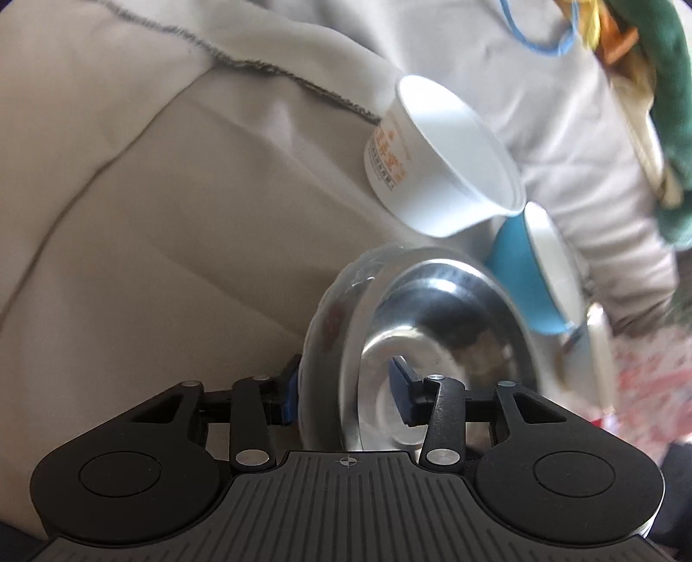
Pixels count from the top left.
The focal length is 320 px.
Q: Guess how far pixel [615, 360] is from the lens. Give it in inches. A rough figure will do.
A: approximately 14 inches
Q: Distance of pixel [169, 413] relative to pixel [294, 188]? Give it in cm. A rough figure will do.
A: approximately 17 centimeters
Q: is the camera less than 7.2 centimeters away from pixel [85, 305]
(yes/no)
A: no
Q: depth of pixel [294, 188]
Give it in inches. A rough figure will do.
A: approximately 8 inches
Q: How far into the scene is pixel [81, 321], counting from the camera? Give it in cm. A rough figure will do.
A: approximately 12 centimeters
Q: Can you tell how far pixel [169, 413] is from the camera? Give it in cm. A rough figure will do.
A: approximately 8 centimeters
